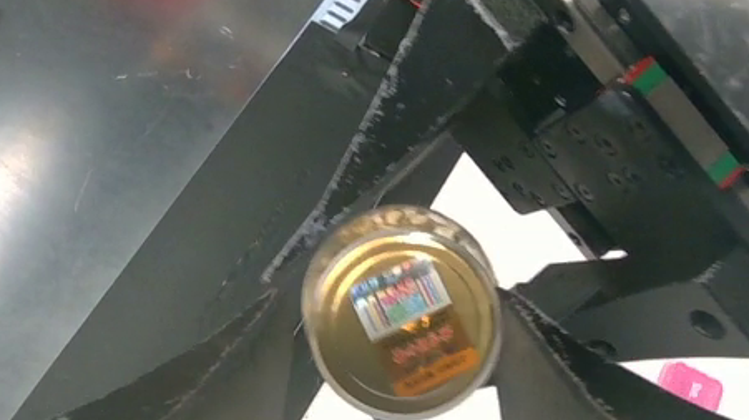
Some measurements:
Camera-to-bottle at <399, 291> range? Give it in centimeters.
13.2
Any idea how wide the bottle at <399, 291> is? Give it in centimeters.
4.0
